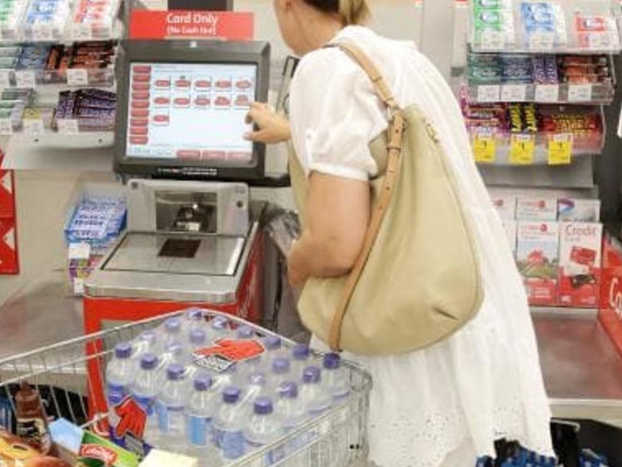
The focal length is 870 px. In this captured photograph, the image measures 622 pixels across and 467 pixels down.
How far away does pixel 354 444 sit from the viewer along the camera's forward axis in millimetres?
1772

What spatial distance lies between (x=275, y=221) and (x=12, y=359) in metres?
1.41

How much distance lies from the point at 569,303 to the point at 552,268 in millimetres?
138

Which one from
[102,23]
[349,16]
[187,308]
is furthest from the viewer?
[102,23]

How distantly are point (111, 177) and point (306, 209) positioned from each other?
1.67 meters

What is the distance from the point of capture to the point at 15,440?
1.41 meters

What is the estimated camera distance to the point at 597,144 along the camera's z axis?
2757 millimetres

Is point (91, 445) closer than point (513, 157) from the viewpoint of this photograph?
Yes

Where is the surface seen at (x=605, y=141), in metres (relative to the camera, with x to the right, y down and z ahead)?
(0.93, -0.29, 2.83)

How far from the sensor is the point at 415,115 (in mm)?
1641

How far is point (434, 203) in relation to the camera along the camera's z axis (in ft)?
5.35

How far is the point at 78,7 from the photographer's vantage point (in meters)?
2.75

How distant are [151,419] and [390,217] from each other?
59 centimetres

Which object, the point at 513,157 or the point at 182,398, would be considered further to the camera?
the point at 513,157

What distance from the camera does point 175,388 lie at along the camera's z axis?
1.63 m

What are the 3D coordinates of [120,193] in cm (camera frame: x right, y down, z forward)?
(-65, -13, 292)

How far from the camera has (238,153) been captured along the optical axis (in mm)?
2643

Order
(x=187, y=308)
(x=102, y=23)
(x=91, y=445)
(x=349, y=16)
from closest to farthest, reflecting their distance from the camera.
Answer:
(x=91, y=445), (x=349, y=16), (x=187, y=308), (x=102, y=23)

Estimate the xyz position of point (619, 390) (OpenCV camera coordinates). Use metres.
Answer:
(0.85, 0.43, 2.48)

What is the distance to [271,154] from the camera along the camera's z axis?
3.08 metres

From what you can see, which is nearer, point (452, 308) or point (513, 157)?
point (452, 308)

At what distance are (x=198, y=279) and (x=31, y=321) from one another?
75 cm

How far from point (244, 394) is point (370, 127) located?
0.55m
